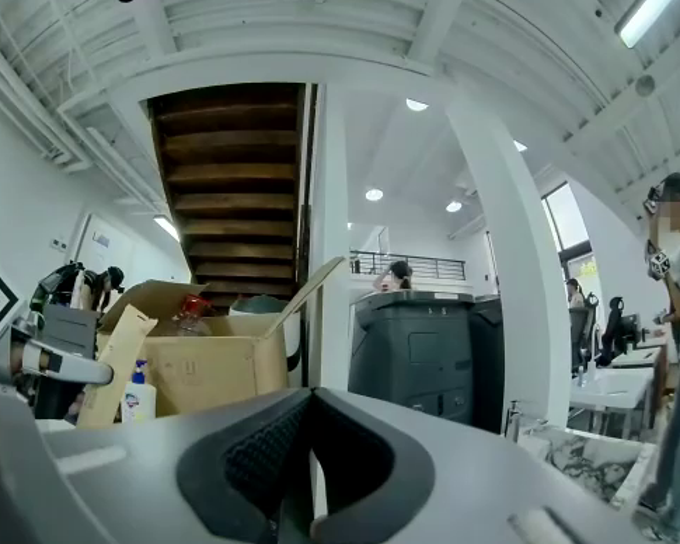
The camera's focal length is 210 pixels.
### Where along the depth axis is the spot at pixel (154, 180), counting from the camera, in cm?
Roughly 184.9 cm.

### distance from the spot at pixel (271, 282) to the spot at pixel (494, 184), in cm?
~229.4 cm

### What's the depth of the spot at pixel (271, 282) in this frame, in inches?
The camera is 97.1 in from the spot at pixel (271, 282).

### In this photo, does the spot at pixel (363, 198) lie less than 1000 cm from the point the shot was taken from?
Yes.

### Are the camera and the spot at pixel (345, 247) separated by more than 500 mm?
Yes.

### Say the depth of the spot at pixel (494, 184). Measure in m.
About 0.957 m from the camera.

